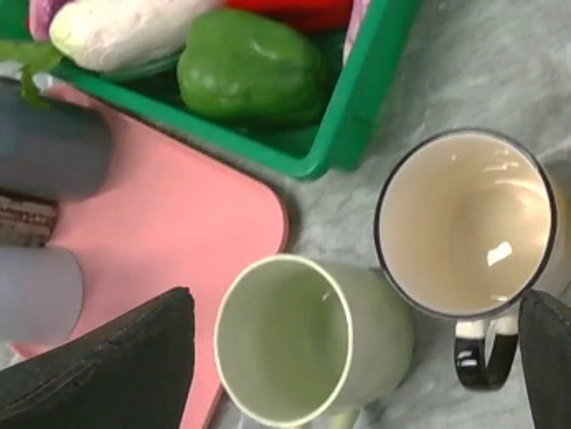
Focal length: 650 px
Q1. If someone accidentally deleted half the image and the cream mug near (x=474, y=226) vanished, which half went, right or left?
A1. Right.

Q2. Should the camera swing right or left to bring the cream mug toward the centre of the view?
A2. Right.

